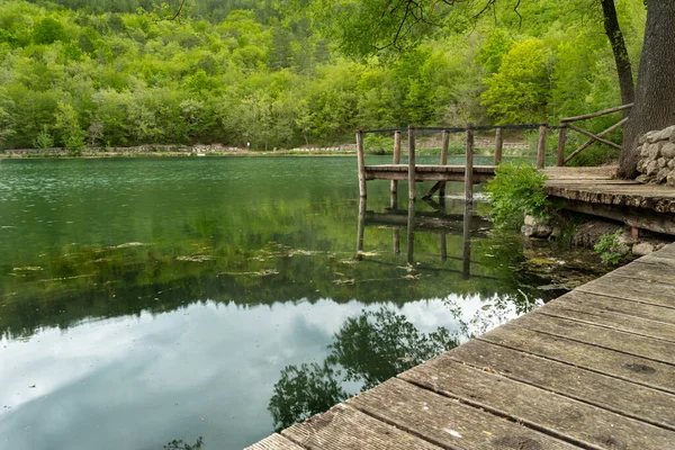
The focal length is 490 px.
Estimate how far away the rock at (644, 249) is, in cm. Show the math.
Opposite edges: (631, 251), (653, 246)
Actual size ≈ 30.0 cm
Size in the image = √((653 − 631)² + (251 − 246)²) = 23 px
Distance = focal length × actual size / size in the image = 490 × 30.0 / 23 = 639.1 cm
